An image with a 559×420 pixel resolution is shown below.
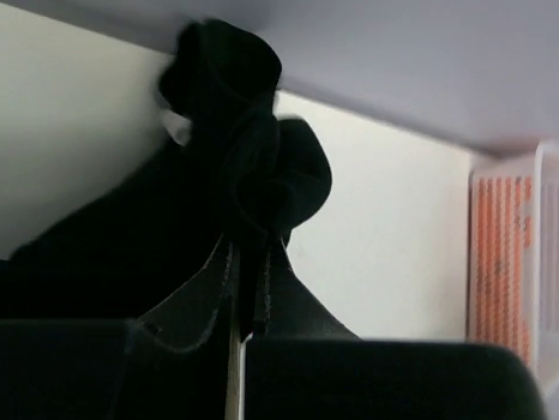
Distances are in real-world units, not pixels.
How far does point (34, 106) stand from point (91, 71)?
44mm

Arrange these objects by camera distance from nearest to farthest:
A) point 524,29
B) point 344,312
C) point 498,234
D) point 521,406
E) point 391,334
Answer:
point 521,406 → point 524,29 → point 344,312 → point 391,334 → point 498,234

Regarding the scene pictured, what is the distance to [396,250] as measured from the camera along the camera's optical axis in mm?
566

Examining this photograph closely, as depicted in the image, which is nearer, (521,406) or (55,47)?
(521,406)

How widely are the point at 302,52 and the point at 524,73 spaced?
0.568 feet

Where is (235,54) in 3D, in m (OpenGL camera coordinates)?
(-0.027, 0.097, -0.289)

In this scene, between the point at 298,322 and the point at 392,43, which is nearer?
the point at 298,322

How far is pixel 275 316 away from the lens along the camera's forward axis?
0.083 meters

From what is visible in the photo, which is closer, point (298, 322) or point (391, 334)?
point (298, 322)

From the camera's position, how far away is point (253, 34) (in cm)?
30.3

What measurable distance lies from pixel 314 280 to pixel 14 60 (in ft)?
1.021

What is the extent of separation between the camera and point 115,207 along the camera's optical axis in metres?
0.296

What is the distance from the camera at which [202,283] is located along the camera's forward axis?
10.0 centimetres

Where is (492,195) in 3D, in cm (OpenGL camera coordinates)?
(31.2, 2.2, -68.7)

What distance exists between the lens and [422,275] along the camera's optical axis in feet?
2.017

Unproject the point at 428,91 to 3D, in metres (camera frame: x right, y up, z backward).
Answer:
(0.135, 0.107, -0.421)

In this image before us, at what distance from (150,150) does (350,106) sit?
24.5 centimetres

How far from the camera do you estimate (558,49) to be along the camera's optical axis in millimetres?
302

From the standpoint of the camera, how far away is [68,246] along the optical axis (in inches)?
10.71

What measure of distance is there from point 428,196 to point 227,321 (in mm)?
577

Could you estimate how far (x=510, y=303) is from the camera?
2.160ft

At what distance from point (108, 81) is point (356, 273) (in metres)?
0.321

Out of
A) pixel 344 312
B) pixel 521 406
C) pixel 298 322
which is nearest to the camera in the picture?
pixel 521 406
